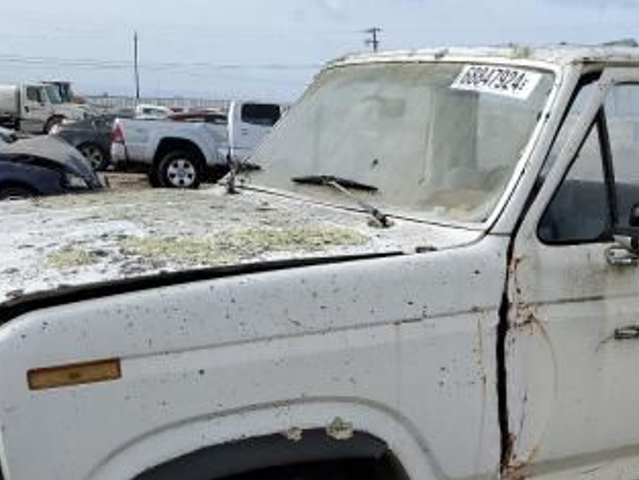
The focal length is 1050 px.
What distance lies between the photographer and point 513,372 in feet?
10.6

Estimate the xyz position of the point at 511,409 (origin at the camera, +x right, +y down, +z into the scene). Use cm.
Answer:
(60, 53, 324)

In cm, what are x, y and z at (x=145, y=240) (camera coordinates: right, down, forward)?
(-52, 0, 327)

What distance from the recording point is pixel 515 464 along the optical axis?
3304mm

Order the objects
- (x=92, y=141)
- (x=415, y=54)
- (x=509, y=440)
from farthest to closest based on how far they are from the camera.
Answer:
1. (x=92, y=141)
2. (x=415, y=54)
3. (x=509, y=440)

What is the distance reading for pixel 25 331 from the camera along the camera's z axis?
8.38ft

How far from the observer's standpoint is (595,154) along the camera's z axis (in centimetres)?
348

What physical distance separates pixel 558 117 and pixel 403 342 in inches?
38.6

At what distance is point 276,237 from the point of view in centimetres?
329

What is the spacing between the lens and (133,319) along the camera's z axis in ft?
8.77

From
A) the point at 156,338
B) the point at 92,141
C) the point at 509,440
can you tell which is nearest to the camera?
the point at 156,338

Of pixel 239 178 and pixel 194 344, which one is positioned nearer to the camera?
pixel 194 344

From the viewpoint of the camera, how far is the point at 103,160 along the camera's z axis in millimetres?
24325

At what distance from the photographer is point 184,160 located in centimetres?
1946

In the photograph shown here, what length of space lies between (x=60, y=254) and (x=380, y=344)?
0.93 meters

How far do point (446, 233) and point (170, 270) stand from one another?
3.00ft

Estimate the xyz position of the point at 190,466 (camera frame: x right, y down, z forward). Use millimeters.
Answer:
(-333, 589, 2743)

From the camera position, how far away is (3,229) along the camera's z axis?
3520 millimetres

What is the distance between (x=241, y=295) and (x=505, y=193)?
3.26 feet

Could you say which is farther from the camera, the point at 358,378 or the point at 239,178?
the point at 239,178

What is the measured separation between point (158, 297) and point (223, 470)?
486 mm

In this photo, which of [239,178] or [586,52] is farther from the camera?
[239,178]

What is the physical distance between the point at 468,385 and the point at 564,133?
0.92 metres
